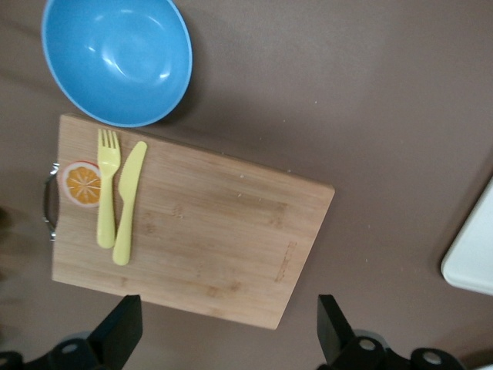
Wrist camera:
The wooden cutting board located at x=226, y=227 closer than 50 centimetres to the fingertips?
Yes
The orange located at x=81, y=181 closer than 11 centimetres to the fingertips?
No
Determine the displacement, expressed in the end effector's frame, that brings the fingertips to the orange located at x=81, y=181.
Left 19.1 centimetres, up 5.3 centimetres and forward 19.7 centimetres
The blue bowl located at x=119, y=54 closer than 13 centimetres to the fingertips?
No
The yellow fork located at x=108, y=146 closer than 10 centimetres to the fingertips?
No
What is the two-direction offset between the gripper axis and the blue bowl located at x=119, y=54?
Left 12.5 centimetres and up 18.8 centimetres
